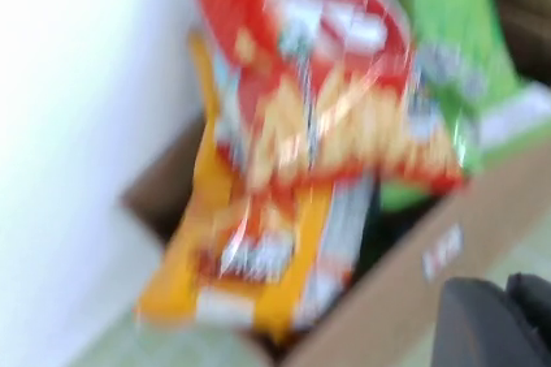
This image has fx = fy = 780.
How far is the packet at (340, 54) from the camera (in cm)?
48.0
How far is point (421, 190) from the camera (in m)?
0.53
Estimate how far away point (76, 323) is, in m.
0.74
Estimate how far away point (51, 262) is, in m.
0.67
